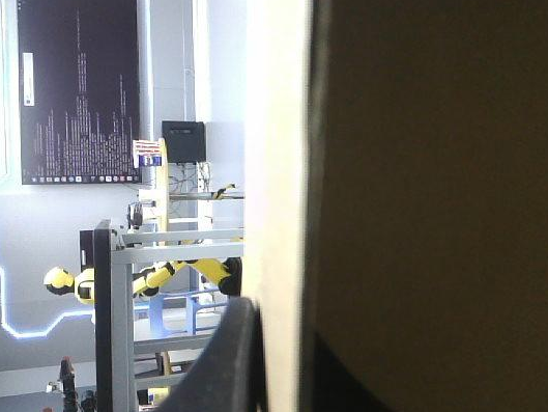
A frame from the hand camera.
depth of the spot at pixel (144, 78)
13.5 feet

distance from the spot at pixel (108, 147) to the spot at pixel (144, 78)?
2.1 feet

Estimate the distance between the camera and the spot at pixel (4, 185).
12.9 feet

What's the distance from my viewpoint to the spot at pixel (137, 92)?
13.4 feet

